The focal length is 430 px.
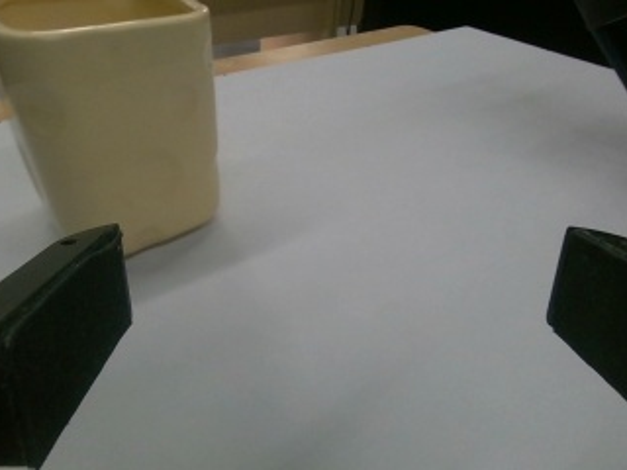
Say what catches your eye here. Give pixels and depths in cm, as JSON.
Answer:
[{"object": "cream square cup", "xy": [120, 108], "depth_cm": 16.6}]

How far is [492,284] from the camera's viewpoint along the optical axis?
0.22 metres

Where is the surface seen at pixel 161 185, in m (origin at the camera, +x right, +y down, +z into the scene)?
(-0.073, -0.024, 0.200)

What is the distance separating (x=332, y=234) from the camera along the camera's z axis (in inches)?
9.67

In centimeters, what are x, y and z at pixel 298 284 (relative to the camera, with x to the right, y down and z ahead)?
(-0.8, 2.5, 21.4)

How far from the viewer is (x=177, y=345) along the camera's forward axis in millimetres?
181

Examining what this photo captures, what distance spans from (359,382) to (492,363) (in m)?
0.06

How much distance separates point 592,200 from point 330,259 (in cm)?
19.3

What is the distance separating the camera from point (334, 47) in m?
0.57

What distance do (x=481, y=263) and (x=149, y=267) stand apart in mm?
176

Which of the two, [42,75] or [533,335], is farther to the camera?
[533,335]

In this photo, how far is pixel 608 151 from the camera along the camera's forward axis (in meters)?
0.35

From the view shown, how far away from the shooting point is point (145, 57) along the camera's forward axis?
162 mm

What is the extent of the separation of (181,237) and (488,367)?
166 millimetres

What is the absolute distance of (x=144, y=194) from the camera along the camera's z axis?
0.20 m

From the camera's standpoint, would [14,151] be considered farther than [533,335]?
Yes

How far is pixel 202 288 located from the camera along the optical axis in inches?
8.12

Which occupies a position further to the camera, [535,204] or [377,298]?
[535,204]
